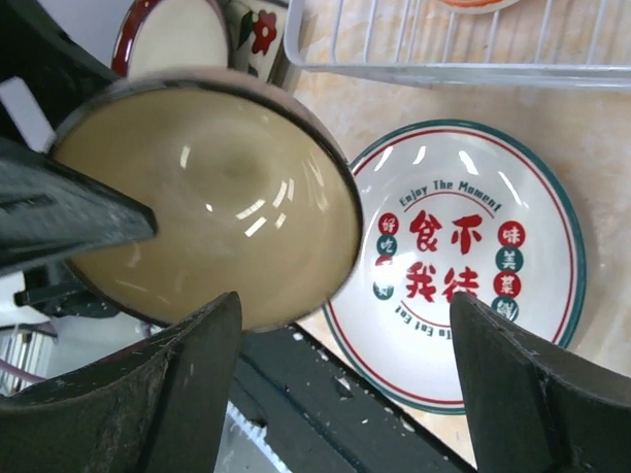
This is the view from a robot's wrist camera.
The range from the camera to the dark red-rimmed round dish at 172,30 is 0.50 metres.
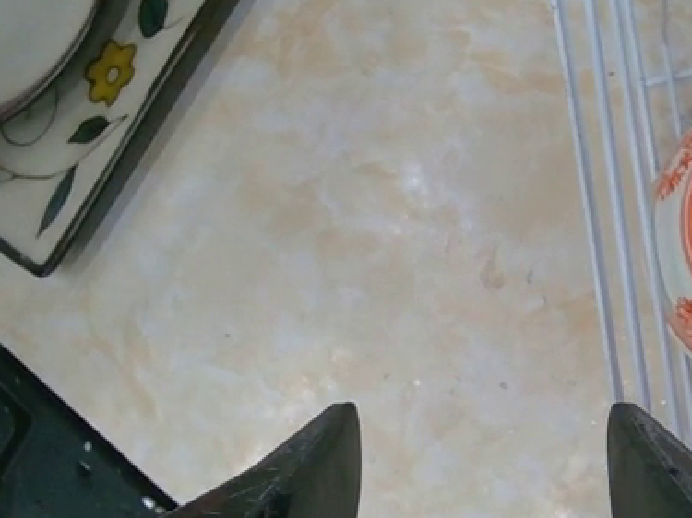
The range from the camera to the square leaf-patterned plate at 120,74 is 0.42 metres.
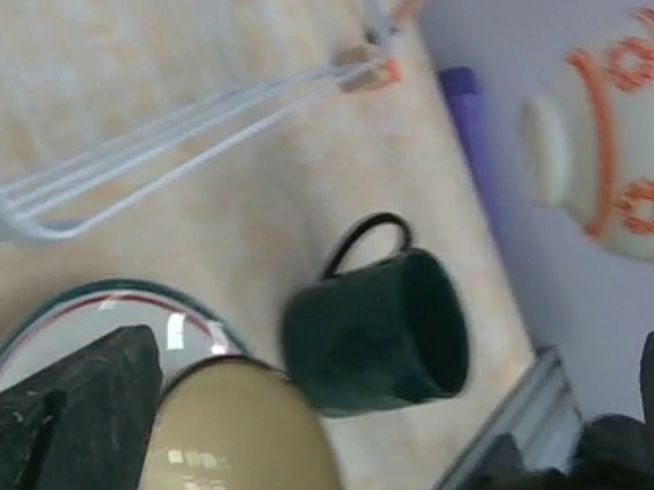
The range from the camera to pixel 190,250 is 0.46 metres.
